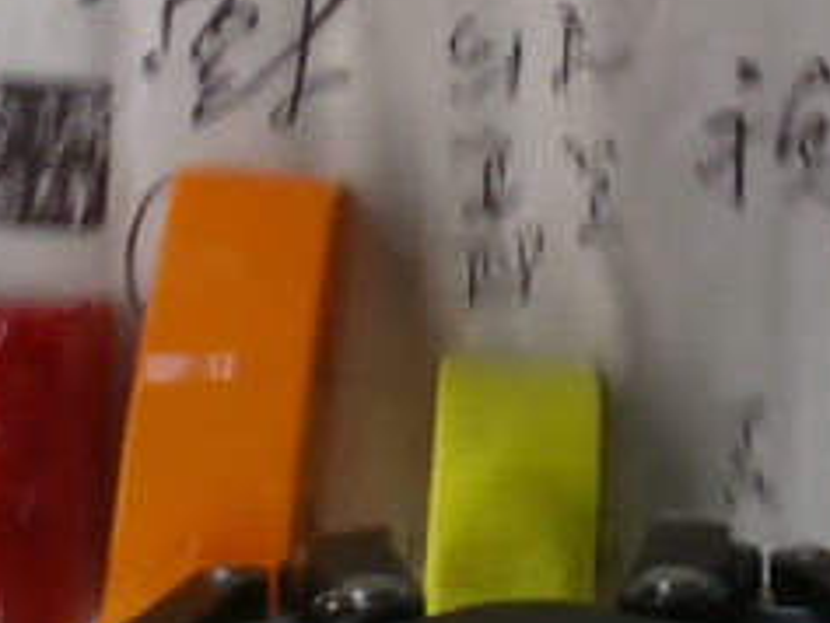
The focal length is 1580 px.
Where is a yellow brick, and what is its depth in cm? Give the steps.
Position in the image: (516, 484)
Edge pixels: (433, 482), (601, 491)
Apparent size = sqrt((601 - 433)^2 + (491 - 482)^2) = 168 px
Actual size: about 3.1 cm
Distance from the camera = focal length * actual size / apparent size = 1580 * 3.1 / 168 = 29.2 cm
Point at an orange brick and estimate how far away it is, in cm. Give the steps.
Position in the image: (225, 390)
Edge pixels: (132, 397), (313, 420)
Apparent size = sqrt((313 - 132)^2 + (420 - 397)^2) = 182 px
Actual size: about 3.3 cm
Distance from the camera = focal length * actual size / apparent size = 1580 * 3.3 / 182 = 28.6 cm
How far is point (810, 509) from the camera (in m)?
0.329
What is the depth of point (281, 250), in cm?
29.9
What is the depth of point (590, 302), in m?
0.329
